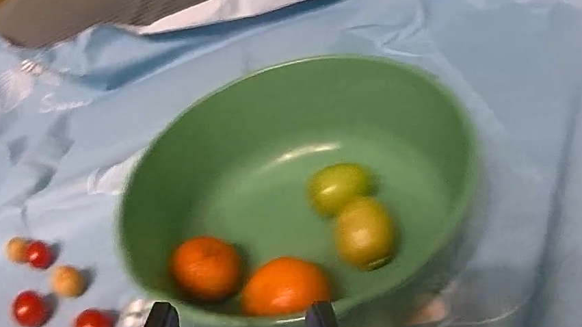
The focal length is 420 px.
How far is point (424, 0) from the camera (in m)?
0.42
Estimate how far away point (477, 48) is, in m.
0.38
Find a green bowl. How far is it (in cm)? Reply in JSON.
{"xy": [230, 169], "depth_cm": 32.3}
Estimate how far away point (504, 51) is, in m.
0.36
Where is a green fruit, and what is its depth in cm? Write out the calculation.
Location: (336, 184)
Endpoints: (311, 202), (365, 169)
Size in the image = sqrt((365 - 311)^2 + (202 - 169)^2) = 63 px
True size ≈ 4.3 cm
Distance from the camera = focal length * true size / size in the image = 420 * 4.3 / 63 = 28.7 cm
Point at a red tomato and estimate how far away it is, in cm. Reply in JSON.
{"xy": [94, 326], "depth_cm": 26.5}
